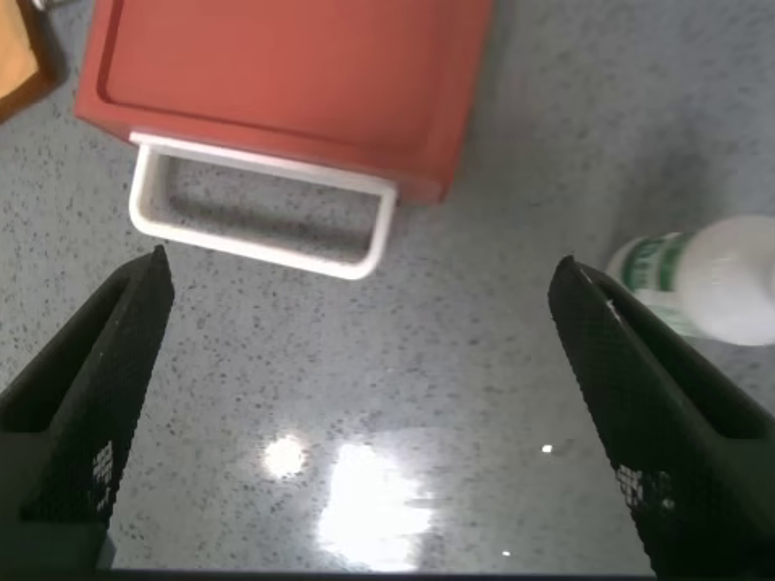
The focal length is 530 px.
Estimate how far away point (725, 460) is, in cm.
7.2
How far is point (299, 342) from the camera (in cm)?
32.8
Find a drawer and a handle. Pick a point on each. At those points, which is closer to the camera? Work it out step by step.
Drawer: pixel (293, 73), depth ≈ 25.1 cm
Handle: pixel (263, 250), depth ≈ 28.5 cm
Depths: 25.1 < 28.5
Closer: drawer
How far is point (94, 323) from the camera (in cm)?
9.8
